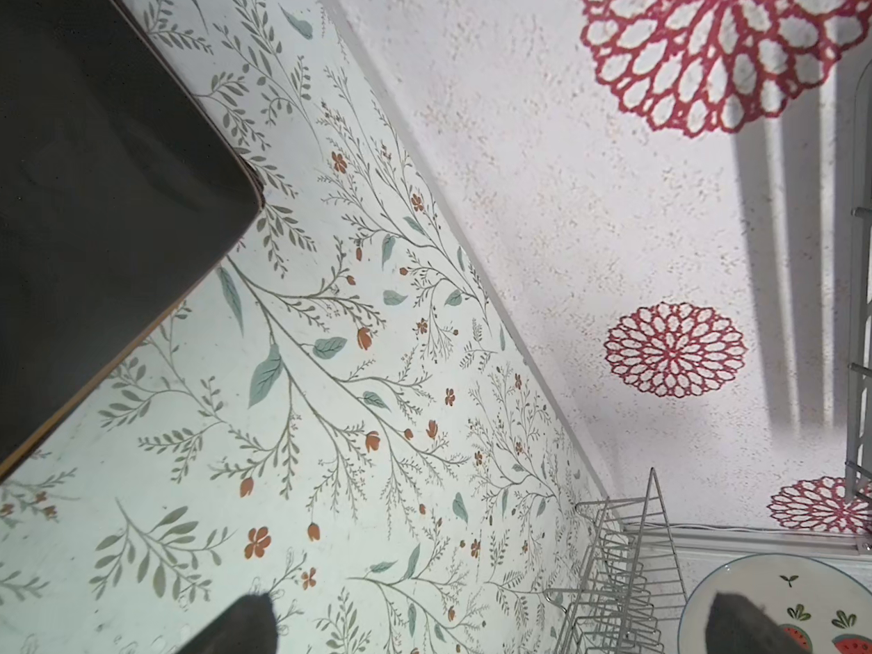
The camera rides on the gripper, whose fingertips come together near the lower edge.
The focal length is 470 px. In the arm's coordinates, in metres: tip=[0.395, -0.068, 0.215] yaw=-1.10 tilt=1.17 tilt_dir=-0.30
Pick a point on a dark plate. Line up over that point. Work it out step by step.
Dark plate: pixel (7, 192)
Spot straight below the gripper: (62, 553)
Gap right in the image ~ -0.052 m
Gap up in the image ~ 0.118 m
Image right, in the arm's axes = (cos(yaw), sin(yaw)) = (cos(-1.10), sin(-1.10)) = (0.454, -0.891)
Image up, in the arm's axes = (-sin(yaw), cos(yaw)) = (0.891, 0.454)
Move = gap right * image right + gap up * image up = -0.052 * (0.454, -0.891) + 0.118 * (0.891, 0.454) = (0.082, 0.100) m
Goal = tip + move = (0.395, -0.068) + (0.082, 0.100) = (0.477, 0.032) m
Distance to move = sqrt(0.082**2 + 0.100**2) = 0.129 m
Lined up before moving (within 0.02 m)? 0.129 >= 0.02, so no
